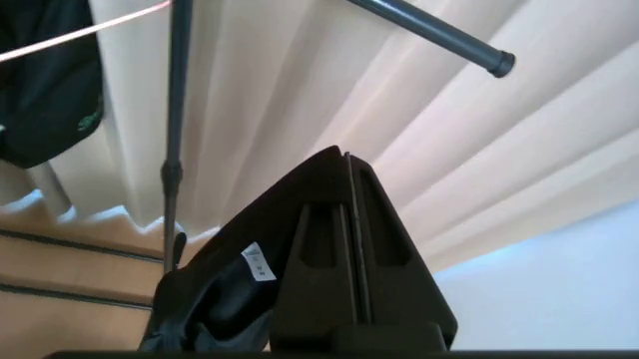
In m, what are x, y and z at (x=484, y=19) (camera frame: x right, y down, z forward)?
(0.249, -0.249, 0.496)

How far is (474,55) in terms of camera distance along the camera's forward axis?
31.0cm

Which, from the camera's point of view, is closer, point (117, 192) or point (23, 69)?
point (23, 69)

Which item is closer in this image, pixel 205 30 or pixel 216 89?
pixel 205 30

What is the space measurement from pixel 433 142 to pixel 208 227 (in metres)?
0.928

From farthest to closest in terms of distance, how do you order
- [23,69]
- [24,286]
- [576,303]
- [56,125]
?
[24,286] > [576,303] > [56,125] > [23,69]

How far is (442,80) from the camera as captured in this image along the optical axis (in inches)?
23.27

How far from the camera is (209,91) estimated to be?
2.077 ft

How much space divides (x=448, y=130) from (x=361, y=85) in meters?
0.231

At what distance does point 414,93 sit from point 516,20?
0.194 metres

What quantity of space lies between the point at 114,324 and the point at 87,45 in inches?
35.73

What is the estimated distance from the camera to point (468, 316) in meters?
1.157

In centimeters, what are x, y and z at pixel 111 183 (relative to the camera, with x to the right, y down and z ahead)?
(-69.7, 0.8, 106.4)

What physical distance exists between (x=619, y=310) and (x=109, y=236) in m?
1.542

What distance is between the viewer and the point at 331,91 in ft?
2.073

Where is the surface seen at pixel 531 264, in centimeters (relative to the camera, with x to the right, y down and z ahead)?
(64.2, 25.5, 99.5)

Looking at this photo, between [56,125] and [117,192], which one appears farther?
[117,192]

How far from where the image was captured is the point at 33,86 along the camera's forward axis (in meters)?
0.522

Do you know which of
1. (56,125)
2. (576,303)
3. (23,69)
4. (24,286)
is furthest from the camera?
(24,286)

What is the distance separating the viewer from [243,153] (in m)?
0.922

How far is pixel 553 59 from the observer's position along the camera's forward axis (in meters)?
0.533

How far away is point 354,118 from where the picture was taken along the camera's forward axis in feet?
2.276

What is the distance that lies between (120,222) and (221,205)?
1.323 ft
